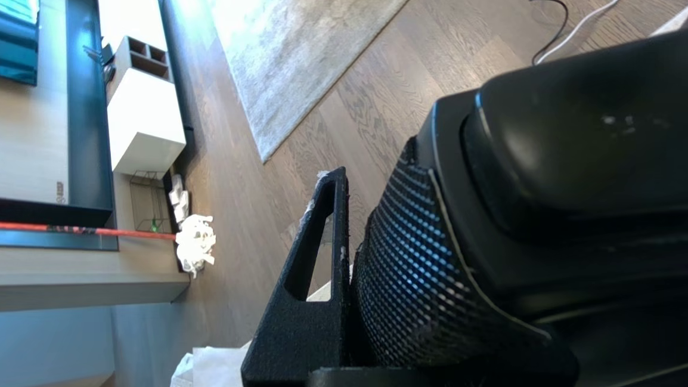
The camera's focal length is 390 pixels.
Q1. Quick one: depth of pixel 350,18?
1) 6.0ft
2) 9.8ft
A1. 1) 6.0ft

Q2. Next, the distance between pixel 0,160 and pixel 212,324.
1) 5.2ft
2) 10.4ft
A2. 1) 5.2ft

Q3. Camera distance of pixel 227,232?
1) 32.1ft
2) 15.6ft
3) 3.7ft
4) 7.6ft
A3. 4) 7.6ft

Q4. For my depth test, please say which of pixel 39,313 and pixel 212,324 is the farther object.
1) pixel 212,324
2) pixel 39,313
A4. 2) pixel 39,313

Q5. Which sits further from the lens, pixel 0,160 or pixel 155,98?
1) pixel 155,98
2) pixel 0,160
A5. 1) pixel 155,98

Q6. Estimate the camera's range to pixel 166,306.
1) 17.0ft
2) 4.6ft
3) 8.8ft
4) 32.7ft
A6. 3) 8.8ft

